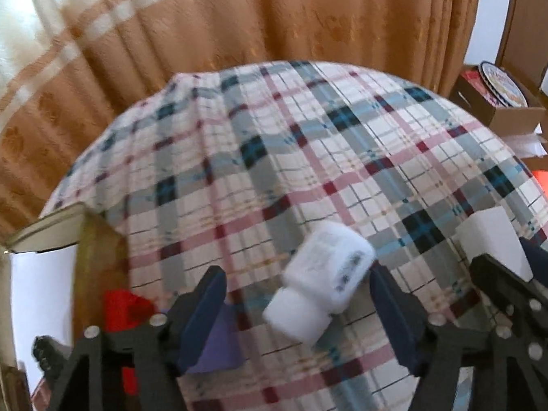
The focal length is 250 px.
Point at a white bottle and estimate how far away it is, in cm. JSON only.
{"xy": [327, 268], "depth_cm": 10.4}
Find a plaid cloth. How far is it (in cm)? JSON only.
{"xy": [221, 169], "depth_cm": 18.5}
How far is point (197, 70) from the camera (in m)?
0.38
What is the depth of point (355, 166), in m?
0.17
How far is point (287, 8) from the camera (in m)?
0.34
